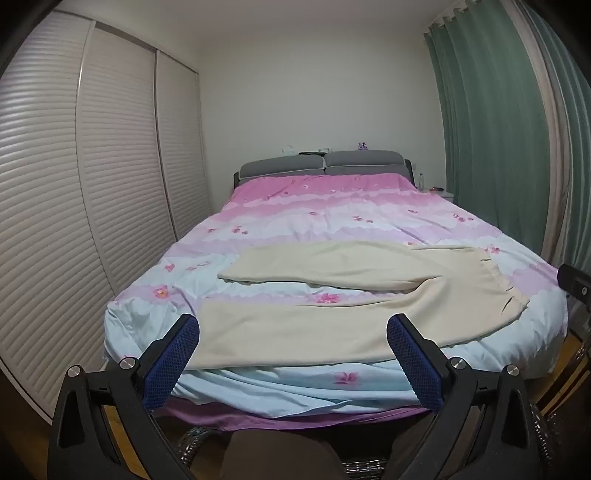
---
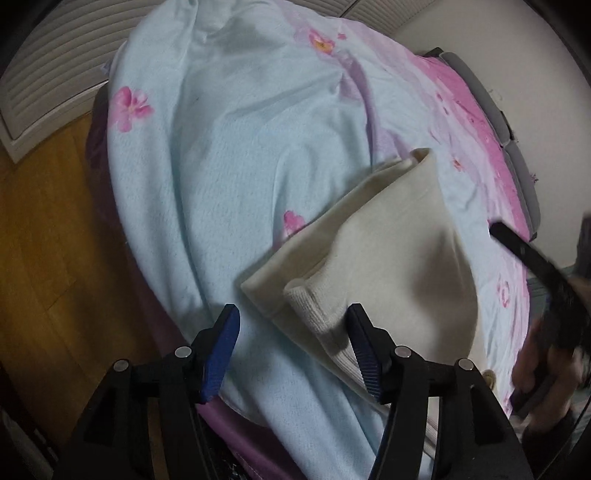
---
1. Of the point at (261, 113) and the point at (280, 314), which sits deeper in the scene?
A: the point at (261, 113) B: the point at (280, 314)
A
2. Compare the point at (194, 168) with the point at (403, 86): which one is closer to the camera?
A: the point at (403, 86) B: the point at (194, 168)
B
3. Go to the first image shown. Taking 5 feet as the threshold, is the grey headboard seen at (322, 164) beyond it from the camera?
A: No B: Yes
B
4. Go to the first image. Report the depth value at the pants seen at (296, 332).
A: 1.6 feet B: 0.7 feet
A
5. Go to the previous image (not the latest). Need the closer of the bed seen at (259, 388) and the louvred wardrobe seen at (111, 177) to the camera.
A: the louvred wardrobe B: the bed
B
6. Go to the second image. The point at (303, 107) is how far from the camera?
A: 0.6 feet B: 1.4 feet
A
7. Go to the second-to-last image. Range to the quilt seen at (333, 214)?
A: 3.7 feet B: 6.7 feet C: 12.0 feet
A
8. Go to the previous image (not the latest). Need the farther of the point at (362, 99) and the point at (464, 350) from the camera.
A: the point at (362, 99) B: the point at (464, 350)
A
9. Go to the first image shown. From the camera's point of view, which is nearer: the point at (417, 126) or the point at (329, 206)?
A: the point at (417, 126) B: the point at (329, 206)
B
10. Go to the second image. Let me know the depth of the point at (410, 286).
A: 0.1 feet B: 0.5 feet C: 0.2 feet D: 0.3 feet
B
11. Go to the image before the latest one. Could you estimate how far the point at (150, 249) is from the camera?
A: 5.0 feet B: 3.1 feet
A
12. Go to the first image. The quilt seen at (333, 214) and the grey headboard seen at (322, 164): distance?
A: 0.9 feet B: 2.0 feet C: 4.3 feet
C
